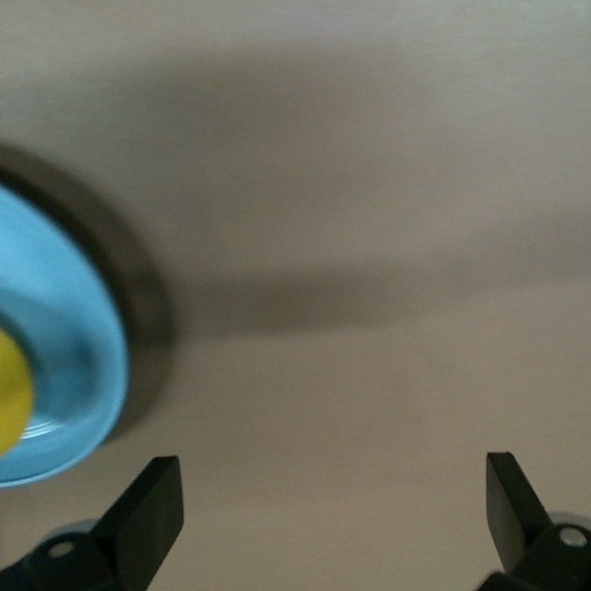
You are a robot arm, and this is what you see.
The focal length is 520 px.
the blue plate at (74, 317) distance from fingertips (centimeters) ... 19
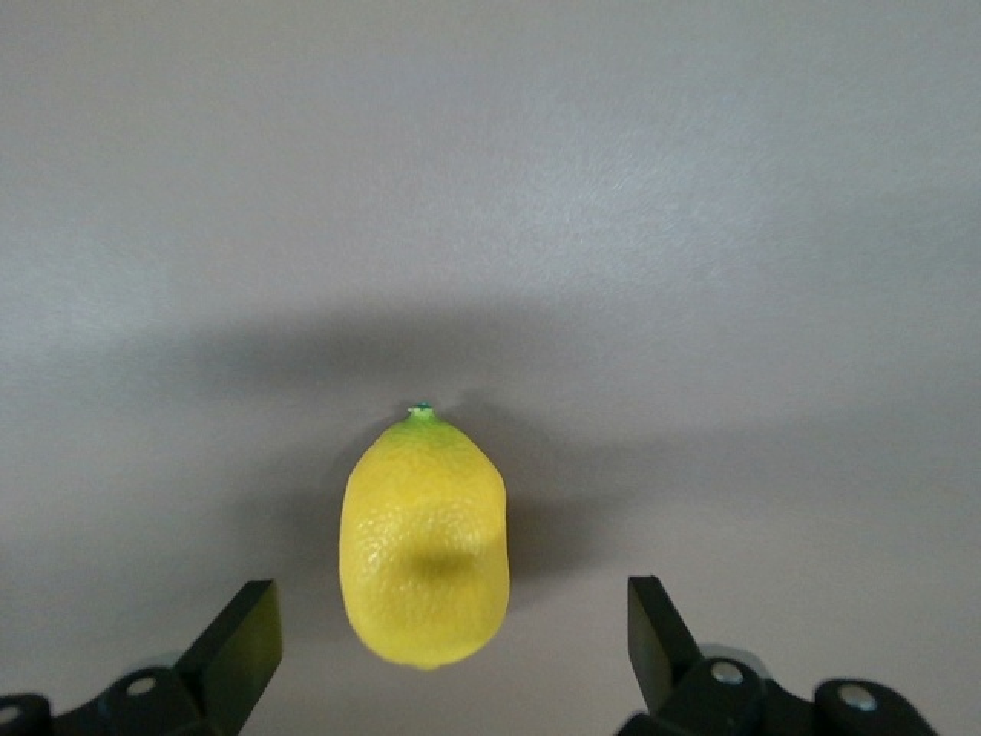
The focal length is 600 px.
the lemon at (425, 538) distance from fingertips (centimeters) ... 3
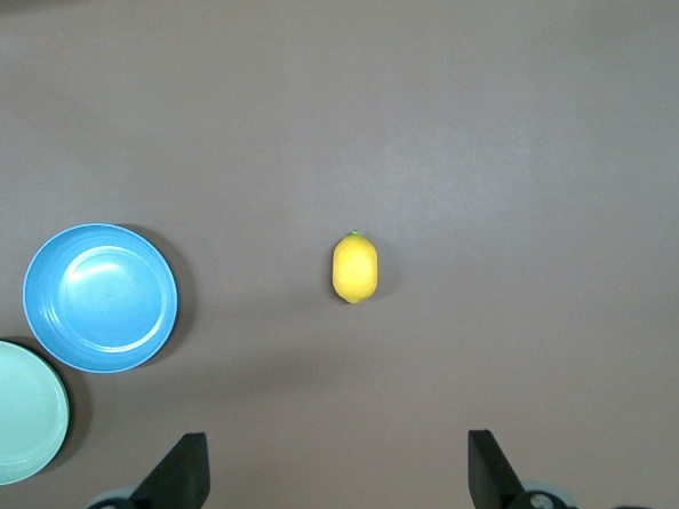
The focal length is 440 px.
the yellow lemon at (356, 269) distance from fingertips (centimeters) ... 39
